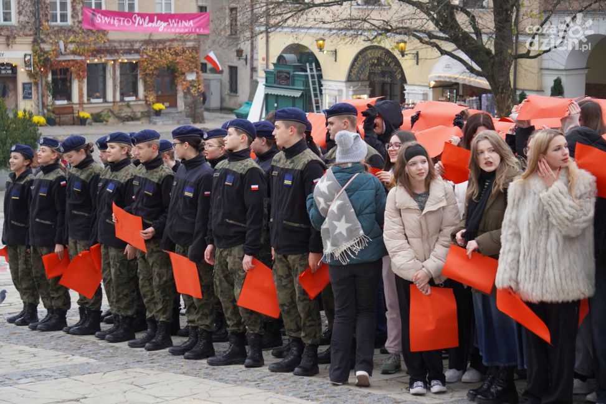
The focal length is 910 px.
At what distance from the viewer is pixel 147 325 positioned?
9438 millimetres

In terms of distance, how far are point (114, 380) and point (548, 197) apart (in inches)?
151

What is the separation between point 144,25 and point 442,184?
36.5 m

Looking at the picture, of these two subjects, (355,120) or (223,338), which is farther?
(223,338)

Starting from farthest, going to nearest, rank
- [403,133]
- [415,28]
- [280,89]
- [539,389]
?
[280,89]
[415,28]
[403,133]
[539,389]

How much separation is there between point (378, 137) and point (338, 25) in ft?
45.1

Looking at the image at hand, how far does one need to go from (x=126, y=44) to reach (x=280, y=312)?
3582 cm

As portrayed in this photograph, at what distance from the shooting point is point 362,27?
17.0 meters

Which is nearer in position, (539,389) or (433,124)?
(539,389)

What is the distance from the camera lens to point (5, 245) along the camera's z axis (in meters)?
11.0

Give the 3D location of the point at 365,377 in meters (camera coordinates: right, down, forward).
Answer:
(0.48, 1.34, 6.91)

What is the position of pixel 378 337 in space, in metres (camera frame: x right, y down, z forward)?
(0.69, 1.24, 8.32)

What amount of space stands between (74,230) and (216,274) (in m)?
2.53

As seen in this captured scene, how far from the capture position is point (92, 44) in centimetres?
4075

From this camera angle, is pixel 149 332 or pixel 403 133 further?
pixel 149 332

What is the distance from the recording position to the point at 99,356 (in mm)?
8820

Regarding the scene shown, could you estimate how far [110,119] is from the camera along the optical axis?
41844 mm

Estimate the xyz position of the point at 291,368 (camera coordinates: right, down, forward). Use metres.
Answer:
(-0.10, 1.41, 7.67)

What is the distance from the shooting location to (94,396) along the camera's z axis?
6922 millimetres

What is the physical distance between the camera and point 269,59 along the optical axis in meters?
33.1

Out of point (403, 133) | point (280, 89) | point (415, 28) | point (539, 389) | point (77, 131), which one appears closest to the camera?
point (539, 389)

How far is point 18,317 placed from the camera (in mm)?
11117

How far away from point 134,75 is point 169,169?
114 feet
